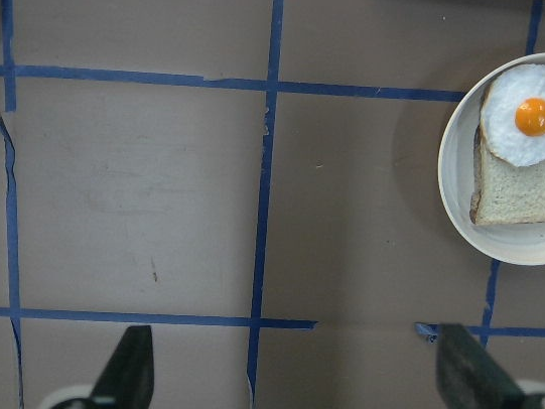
if the hand moves 12 cm straight ahead, does it still fall short of the bread
(yes/no)
Answer:
yes
For alignment with the bread, is a left correction of the hand required? (yes/no)
Answer:
no
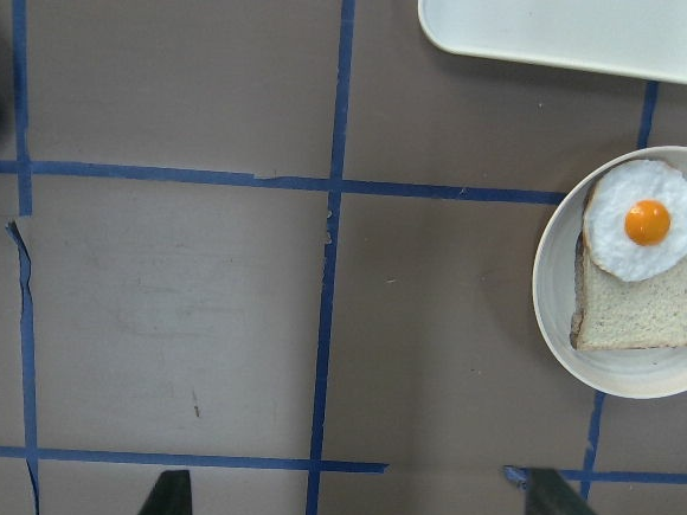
if the hand moves 57 cm straight ahead, does it still fall short of the bread
(yes/no)
Answer:
no
For alignment with the bread, is a left correction of the hand required? (yes/no)
Answer:
no
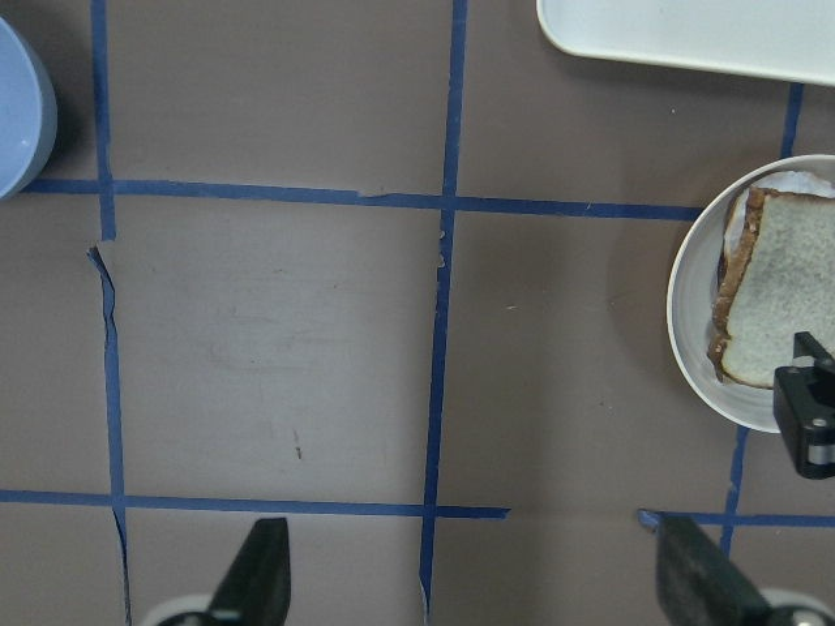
if the hand moves 20 cm straight ahead, does it still fall short of the bread seen at (778, 260)
(yes/no)
Answer:
yes
For alignment with the bread seen at (778, 260), is a left correction of the hand required? (yes/no)
Answer:
no
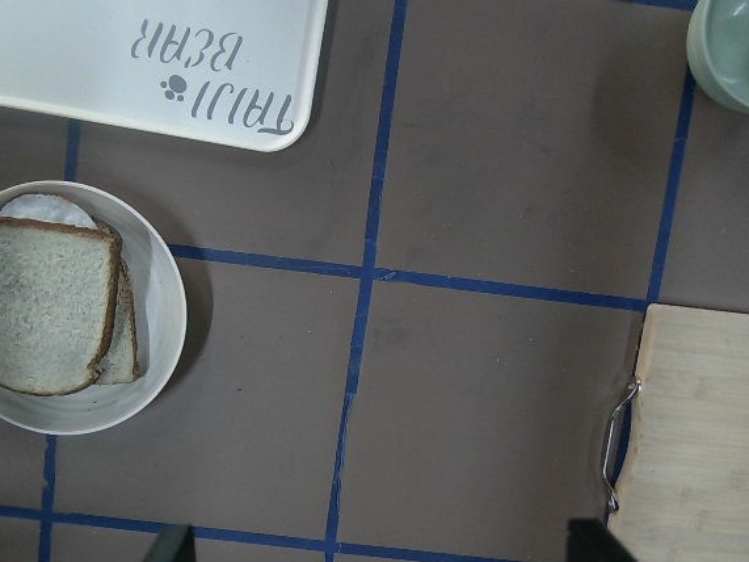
if the hand moves 50 cm straight ahead, does it still fall short of the bread seen at (45, 279)
(yes/no)
Answer:
no
For alignment with the bread seen at (45, 279), is a left correction of the hand required? (yes/no)
Answer:
yes
